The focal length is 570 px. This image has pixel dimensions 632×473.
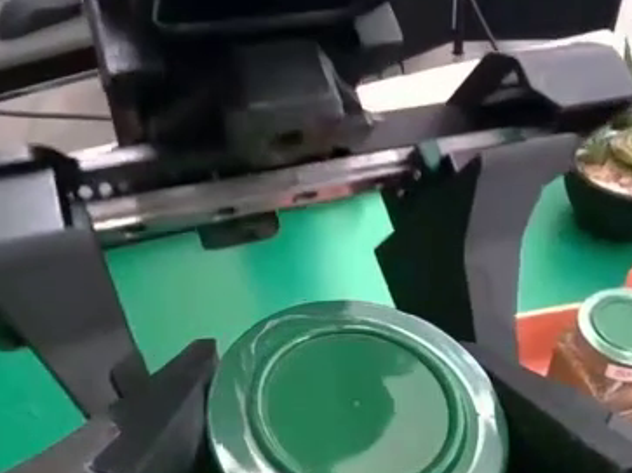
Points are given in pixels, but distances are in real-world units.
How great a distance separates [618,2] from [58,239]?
243.5 centimetres

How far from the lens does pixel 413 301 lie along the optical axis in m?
0.15

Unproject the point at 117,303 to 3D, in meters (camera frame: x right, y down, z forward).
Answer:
(-0.035, 0.012, 0.096)

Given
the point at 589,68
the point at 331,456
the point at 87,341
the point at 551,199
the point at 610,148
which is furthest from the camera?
the point at 551,199

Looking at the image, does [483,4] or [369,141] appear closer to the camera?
[369,141]

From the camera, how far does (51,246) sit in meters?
0.09

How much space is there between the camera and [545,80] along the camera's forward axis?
0.419 ft

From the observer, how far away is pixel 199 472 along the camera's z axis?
0.08m

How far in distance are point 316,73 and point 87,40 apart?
0.74 metres

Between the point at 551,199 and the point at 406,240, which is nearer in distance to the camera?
the point at 406,240

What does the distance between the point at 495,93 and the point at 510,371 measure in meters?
0.07

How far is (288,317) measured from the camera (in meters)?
0.10

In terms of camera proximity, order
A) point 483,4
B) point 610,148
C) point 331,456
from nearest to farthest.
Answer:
point 331,456 → point 610,148 → point 483,4

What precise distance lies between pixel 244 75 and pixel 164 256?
419 millimetres

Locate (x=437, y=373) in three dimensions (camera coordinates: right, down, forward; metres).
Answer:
(0.019, 0.021, 0.087)

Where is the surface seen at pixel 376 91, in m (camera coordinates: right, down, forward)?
(0.066, -0.160, 0.640)

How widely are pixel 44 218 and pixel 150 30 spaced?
0.134ft

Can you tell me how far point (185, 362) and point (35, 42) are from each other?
799mm

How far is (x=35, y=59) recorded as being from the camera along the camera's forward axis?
0.74 meters

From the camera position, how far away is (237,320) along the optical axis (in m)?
0.44

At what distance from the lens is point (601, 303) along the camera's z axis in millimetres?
271

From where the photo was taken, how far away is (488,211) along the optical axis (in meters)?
0.12

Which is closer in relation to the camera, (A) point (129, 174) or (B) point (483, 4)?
(A) point (129, 174)
